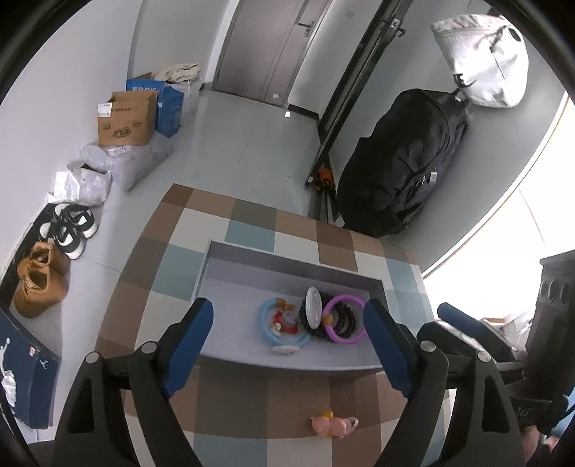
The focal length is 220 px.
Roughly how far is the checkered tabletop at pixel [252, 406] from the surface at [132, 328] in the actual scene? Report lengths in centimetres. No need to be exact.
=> 13
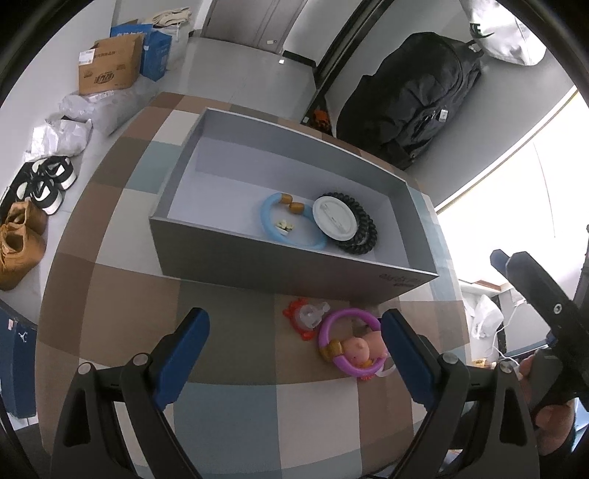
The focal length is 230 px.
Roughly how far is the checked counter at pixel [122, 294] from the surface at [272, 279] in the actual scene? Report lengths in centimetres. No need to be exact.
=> 9
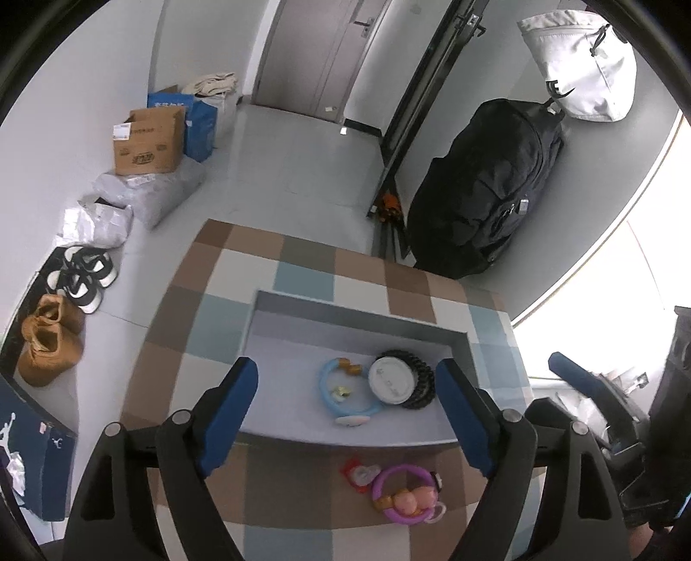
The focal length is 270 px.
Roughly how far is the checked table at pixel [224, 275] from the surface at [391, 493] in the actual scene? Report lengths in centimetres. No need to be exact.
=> 24
